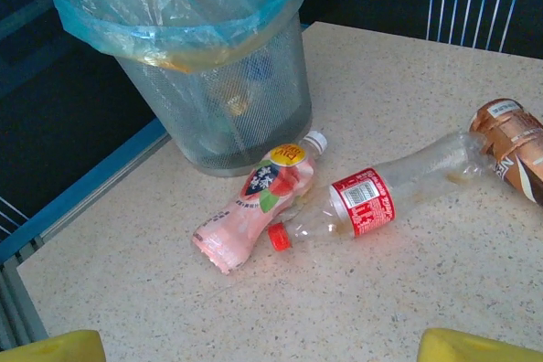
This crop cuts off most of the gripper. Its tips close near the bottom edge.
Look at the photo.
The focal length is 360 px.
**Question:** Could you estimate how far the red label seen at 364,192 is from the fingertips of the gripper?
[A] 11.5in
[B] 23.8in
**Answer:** A

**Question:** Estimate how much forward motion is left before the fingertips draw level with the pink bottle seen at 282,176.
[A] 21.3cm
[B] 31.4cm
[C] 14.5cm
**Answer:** B

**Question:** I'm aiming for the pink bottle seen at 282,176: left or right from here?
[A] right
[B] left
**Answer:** A

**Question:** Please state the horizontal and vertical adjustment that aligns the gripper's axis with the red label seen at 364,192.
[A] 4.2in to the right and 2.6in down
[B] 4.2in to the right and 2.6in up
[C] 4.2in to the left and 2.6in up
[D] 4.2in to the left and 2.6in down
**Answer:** A

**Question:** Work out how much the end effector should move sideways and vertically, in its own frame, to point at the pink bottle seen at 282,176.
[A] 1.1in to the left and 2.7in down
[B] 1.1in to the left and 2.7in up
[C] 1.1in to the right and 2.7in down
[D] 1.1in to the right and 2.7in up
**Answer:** C

